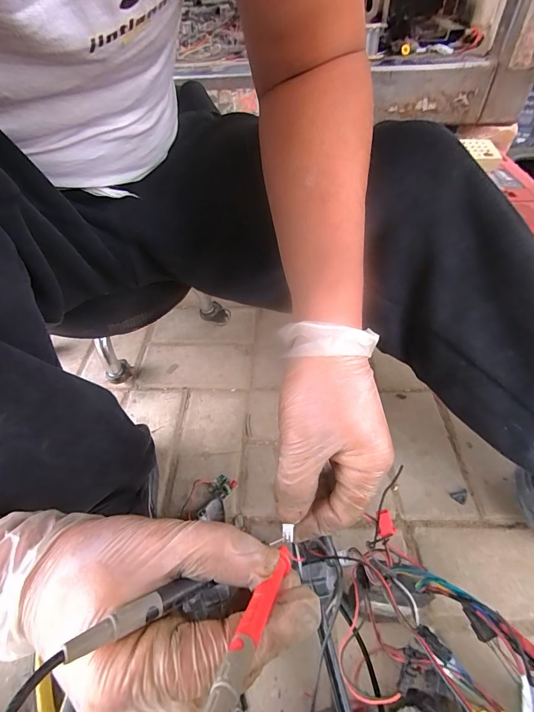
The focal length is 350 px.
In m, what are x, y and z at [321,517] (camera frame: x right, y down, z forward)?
(0.032, 0.096, 0.207)

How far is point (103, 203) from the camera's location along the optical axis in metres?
0.322

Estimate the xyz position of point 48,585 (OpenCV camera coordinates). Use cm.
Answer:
(-9.4, 9.8, 14.8)

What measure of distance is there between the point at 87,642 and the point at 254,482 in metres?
0.355

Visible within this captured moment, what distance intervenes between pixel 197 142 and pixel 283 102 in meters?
0.143

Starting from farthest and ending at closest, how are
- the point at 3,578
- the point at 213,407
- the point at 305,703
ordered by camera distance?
the point at 213,407 > the point at 305,703 > the point at 3,578

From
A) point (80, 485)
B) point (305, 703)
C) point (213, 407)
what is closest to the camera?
point (80, 485)

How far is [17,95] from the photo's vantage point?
0.201 m

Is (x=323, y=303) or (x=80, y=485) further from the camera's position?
(x=80, y=485)

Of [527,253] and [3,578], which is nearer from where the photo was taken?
[3,578]

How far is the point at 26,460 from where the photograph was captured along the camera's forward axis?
0.666 ft

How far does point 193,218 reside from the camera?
379 millimetres

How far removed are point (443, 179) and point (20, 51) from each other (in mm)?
289

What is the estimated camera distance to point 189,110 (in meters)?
0.405

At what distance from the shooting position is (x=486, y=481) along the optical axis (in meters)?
0.455

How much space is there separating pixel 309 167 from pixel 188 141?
19.3cm

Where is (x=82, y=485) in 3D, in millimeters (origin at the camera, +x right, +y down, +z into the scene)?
(-135, 95, 253)

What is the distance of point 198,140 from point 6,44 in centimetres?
21.7

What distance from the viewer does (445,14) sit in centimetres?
72.0

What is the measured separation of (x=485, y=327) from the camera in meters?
0.320

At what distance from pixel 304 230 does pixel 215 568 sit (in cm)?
20.1

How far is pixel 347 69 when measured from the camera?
0.792 feet

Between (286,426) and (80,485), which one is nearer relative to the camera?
(286,426)
